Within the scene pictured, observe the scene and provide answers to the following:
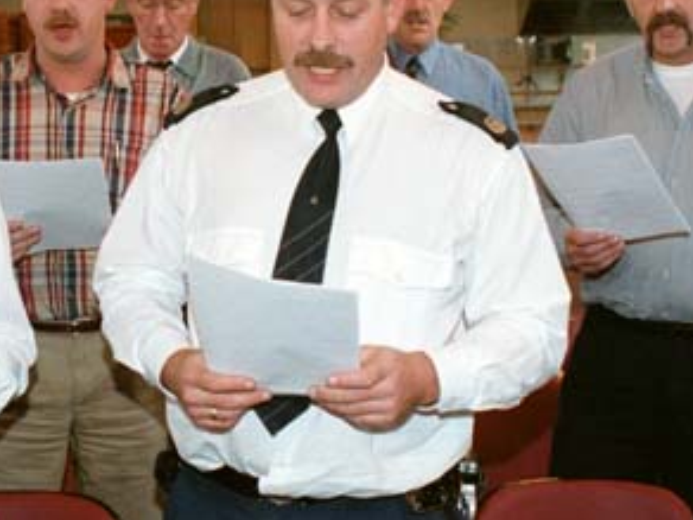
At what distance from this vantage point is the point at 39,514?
107 inches

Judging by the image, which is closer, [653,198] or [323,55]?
[323,55]

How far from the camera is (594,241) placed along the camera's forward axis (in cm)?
305

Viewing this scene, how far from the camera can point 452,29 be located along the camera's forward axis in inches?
554

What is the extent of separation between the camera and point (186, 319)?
7.74ft

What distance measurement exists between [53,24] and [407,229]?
1.36m

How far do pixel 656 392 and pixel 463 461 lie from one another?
102cm

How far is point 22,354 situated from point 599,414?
4.94 ft

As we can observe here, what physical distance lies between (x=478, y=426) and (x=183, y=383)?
1.88m

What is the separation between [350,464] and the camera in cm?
204

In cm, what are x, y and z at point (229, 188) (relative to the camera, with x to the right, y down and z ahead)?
(-19, -11, 216)

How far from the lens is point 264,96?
2.25 meters

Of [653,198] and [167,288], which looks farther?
[653,198]

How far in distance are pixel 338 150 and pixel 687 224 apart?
113 cm

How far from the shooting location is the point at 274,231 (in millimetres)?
2121

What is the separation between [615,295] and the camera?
320cm

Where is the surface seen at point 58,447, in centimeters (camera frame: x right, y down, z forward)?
(-68, 44, 313)

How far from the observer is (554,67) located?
14.2 meters

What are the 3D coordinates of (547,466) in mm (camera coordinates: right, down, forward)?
(540, 565, 3786)

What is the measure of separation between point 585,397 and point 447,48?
1.92 m
